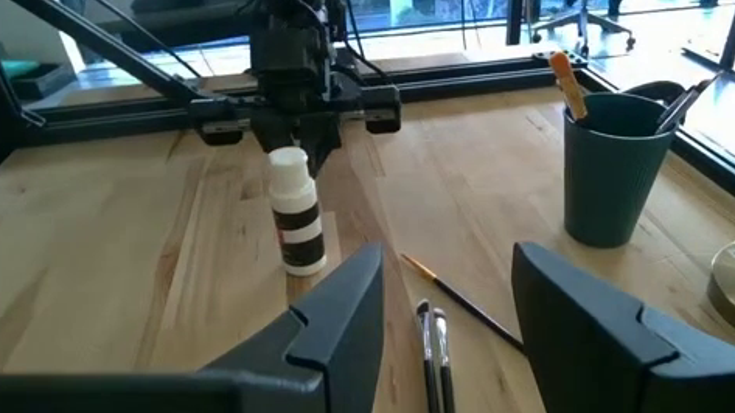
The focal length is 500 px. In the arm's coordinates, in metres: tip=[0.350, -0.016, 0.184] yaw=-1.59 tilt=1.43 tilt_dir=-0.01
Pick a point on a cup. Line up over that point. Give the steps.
Cup: pixel (616, 173)
Where the gripper would land: below the image
Offset right in the image ≈ 0.130 m
Offset up in the image ≈ 0.233 m
Image right, in the arm's axes = (cos(yaw), sin(yaw)) = (cos(-1.59), sin(-1.59)) = (-0.019, -1.000)
Image up, in the arm's axes = (-sin(yaw), cos(yaw)) = (1.000, -0.019)
Move = offset right × image right + offset up × image up = 0.130 × (-0.019, -1.000) + 0.233 × (1.000, -0.019) = (0.231, -0.134) m
Target = tip + move = (0.350, -0.016) + (0.231, -0.134) = (0.581, -0.150) m
Distance to move = √(0.231² + (-0.134)²) = 0.267 m
Lined up before the move (within 0.02 m)? 0.267 ≥ 0.02, so no
